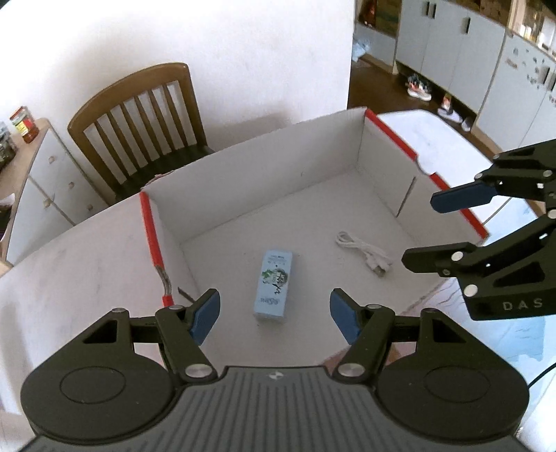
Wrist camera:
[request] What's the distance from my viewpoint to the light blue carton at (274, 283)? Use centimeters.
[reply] Looks like 26.2 cm.
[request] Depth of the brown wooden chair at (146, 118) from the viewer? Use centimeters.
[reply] Maybe 79.5 cm.
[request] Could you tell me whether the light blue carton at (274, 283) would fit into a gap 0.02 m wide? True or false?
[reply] false
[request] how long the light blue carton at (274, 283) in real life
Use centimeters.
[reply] Probably 7.2 cm.
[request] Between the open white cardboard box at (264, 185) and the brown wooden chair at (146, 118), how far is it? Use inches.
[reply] It comes to 29.4 in.
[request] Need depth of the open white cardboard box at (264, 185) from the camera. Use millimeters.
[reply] 320 mm from the camera.
